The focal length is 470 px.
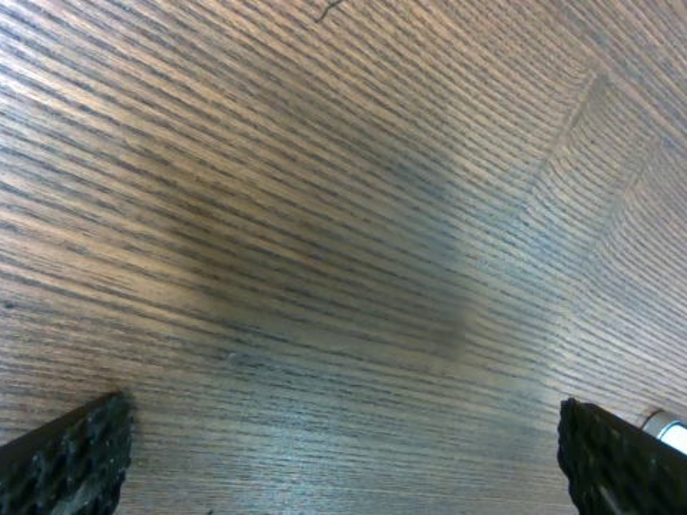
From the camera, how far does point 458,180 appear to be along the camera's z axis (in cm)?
11.7

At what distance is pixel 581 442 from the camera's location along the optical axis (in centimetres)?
8.9

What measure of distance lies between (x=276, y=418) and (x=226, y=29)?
0.290ft

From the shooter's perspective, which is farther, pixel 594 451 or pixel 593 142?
pixel 593 142

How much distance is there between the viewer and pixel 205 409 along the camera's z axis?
108mm

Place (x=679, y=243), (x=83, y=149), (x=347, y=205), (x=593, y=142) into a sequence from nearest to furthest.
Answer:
1. (x=83, y=149)
2. (x=347, y=205)
3. (x=593, y=142)
4. (x=679, y=243)

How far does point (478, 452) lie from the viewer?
15.5 cm

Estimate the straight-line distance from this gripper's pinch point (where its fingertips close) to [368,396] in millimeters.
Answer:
33

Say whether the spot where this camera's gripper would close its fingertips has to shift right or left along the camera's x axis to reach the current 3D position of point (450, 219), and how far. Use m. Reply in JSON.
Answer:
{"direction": "right", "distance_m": 0.027}

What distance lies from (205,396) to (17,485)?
43 mm

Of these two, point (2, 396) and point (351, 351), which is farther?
point (351, 351)

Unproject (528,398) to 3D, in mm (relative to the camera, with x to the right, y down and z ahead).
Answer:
(63, 48, 156)

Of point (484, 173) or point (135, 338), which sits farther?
point (484, 173)

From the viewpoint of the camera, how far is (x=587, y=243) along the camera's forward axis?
5.68 inches

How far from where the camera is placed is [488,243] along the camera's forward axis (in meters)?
0.127

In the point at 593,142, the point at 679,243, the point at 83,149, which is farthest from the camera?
the point at 679,243

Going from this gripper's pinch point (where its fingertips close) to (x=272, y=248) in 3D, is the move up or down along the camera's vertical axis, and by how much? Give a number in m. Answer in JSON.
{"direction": "up", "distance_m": 0.036}

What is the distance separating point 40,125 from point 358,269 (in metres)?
0.069

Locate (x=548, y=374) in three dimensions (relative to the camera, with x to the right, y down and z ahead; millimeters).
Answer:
(70, 40, 156)

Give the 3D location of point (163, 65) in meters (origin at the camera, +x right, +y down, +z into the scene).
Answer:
(-0.032, -0.034, 0.083)

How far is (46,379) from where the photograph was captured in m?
0.092

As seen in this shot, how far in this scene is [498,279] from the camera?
0.436ft

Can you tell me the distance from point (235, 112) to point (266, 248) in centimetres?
2.9

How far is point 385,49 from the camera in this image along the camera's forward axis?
3.89 inches

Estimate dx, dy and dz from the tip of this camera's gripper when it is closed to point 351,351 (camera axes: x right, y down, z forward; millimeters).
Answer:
(1, -10, 24)

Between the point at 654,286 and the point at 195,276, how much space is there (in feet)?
0.526

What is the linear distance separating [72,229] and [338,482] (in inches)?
3.82
